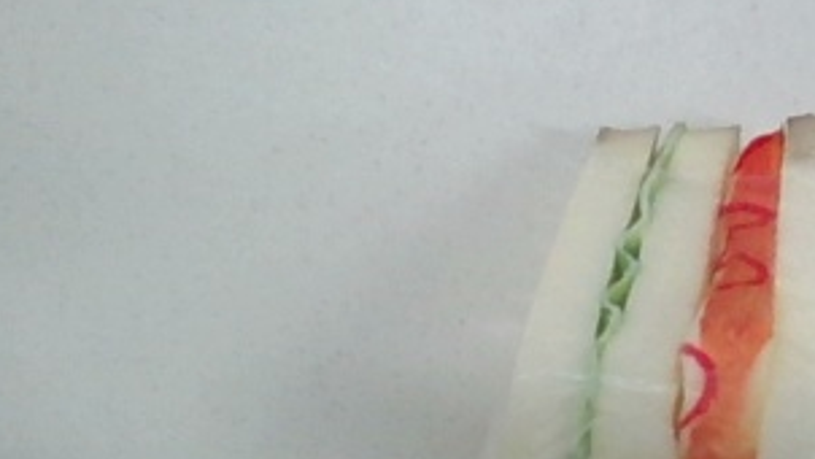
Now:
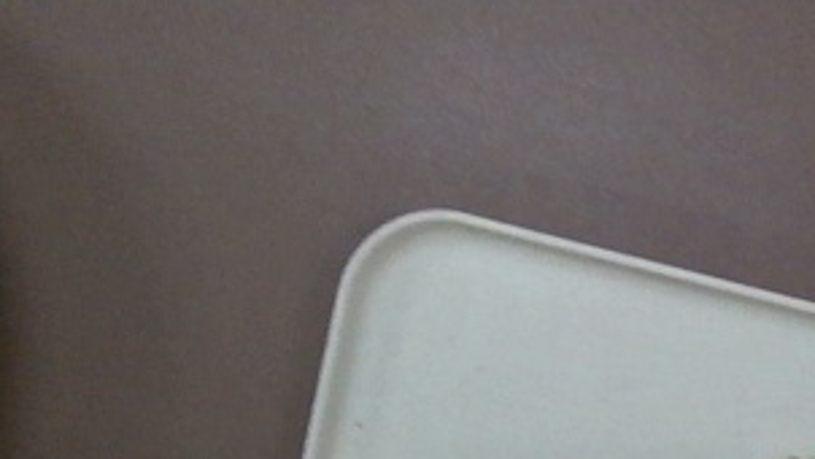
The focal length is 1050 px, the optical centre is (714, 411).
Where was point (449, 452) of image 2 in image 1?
[93, 85]
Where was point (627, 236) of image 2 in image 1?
out of view
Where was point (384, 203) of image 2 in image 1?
out of view
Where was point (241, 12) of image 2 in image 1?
out of view
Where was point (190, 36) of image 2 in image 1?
out of view
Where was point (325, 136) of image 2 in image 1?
out of view
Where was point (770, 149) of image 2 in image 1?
out of view
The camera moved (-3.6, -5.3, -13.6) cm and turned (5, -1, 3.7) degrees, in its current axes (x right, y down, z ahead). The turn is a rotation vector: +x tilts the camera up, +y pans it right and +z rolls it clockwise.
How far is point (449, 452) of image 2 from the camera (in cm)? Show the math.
Same point in image 1: (93, 85)
Lens distortion: small
Corrected for the turn = (93, 85) rotated by (-5, 1, -3.7) degrees = (114, 224)
Shift in x = 114 - 449 = -335 px
Pixels from centre = 114 - 714 = -600 px
Depth = (focal length * move right - pixels from centre * move ahead) / shift = (1050 * (-3.6) - (-600) * (-13.6)) / (-335) = (-3780 - 8160) / (-335) = -11940 / (-335) = 35.6 cm
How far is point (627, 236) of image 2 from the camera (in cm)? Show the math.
Same point in image 1: out of view, so can't triangulate
Estimated depth ~ 34.5 cm
